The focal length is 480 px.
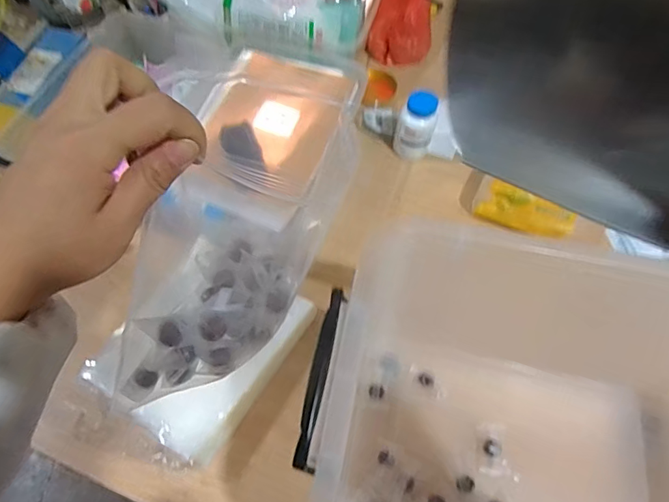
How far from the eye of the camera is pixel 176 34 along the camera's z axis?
84.1 cm

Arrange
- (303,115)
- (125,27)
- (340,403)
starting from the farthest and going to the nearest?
(125,27)
(303,115)
(340,403)

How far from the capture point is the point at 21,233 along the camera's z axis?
0.184 m

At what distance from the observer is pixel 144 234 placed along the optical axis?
1.954ft

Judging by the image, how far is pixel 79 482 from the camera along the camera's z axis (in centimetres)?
115.0

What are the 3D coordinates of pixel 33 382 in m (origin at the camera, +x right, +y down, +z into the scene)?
(-0.132, 0.057, 0.197)

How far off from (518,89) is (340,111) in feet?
1.776

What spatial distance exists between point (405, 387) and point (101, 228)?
0.477 meters

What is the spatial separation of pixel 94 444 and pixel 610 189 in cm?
60.7

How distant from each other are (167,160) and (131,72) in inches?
1.98

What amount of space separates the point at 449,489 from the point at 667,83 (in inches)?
19.03

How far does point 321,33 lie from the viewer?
0.796m

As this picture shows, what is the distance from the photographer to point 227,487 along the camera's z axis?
1.865 ft

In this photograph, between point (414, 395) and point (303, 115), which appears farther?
point (303, 115)

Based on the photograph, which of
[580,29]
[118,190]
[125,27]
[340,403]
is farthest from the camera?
[125,27]

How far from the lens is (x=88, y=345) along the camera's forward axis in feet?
1.897

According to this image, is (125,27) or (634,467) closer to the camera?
(634,467)

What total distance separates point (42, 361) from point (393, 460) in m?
0.451

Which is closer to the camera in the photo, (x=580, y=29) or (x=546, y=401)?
(x=580, y=29)

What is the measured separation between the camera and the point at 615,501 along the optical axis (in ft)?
1.849

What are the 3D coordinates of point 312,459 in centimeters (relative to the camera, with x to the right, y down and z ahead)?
(-1.8, 15.5, 35.9)

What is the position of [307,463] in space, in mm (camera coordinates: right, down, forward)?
(-21, 157, 356)

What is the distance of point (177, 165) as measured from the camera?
0.740ft
